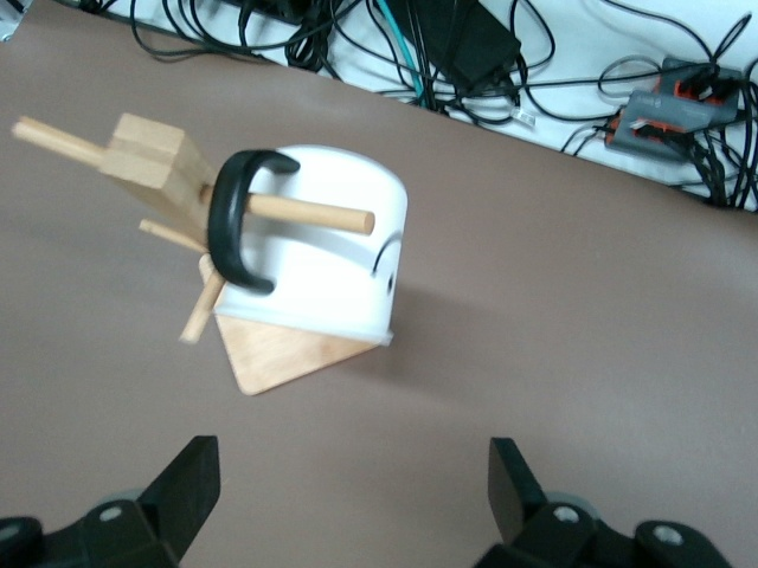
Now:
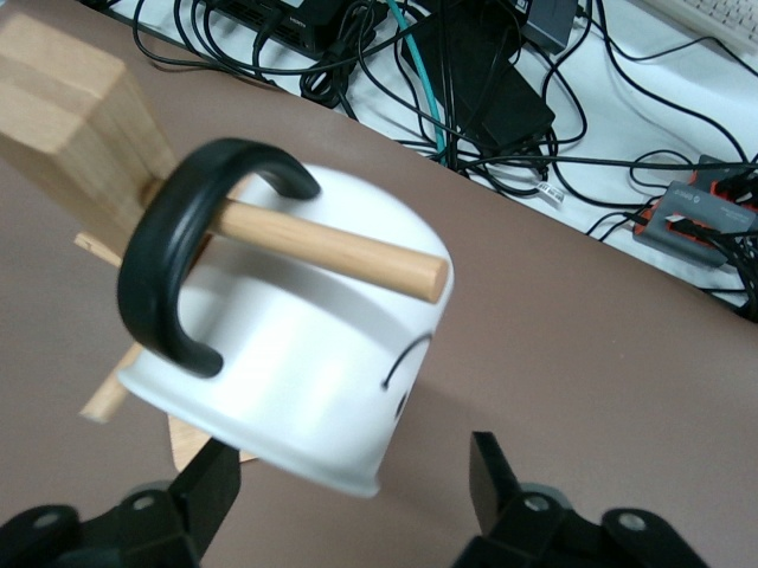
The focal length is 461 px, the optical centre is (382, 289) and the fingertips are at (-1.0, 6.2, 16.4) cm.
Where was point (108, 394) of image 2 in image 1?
[197, 319]
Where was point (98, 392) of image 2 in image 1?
[190, 319]
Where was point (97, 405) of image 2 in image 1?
[191, 328]
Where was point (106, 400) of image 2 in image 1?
[196, 323]
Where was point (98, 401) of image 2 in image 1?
[192, 325]
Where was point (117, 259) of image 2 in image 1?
[186, 237]
